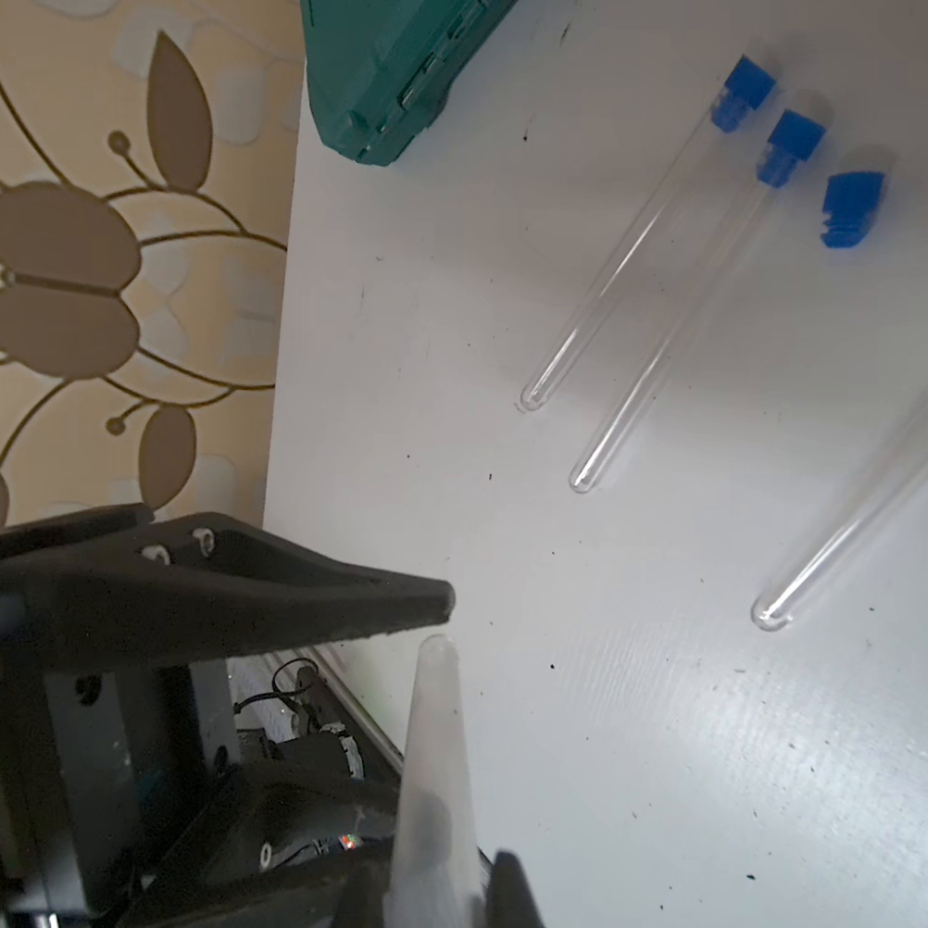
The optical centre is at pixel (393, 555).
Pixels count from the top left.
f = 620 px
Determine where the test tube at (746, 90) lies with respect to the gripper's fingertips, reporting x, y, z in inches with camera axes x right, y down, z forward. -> 4.8, -8.2, 5.5
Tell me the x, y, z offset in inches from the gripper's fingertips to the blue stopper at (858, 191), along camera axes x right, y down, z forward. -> 5.7, -6.3, 4.4
